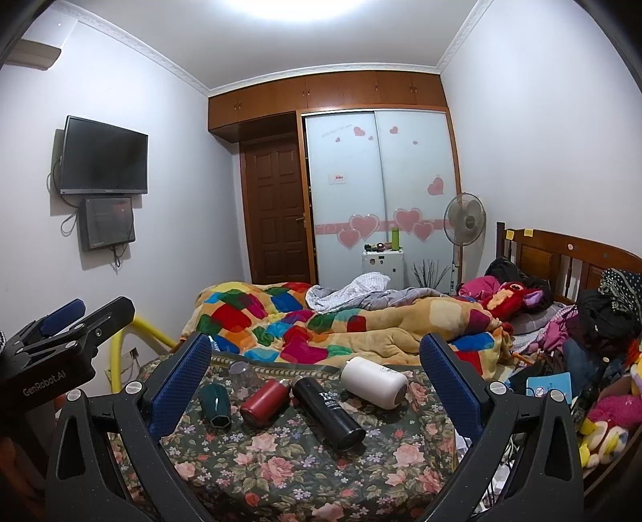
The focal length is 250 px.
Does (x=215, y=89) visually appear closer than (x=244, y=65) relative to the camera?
No

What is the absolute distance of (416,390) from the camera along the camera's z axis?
51.6cm

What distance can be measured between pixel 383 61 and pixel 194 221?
243.8 centimetres

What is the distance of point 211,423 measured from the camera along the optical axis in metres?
0.407

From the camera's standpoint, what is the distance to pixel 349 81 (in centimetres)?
195.6

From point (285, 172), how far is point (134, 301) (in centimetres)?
222.8

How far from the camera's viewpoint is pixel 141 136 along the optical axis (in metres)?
1.214

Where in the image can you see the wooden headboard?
(562,252)

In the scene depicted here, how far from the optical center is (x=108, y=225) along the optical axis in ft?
3.430

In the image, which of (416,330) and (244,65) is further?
(244,65)

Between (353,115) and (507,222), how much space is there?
168.2cm

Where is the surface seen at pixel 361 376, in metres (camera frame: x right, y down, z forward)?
(0.100, 0.229, 0.470)

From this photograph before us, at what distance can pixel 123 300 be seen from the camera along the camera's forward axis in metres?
0.126

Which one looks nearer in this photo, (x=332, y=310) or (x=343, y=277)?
(x=332, y=310)

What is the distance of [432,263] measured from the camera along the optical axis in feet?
7.316

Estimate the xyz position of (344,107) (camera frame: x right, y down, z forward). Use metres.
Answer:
(0.298, -1.524, 2.031)

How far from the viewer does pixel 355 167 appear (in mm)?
2195

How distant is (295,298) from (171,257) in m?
1.149
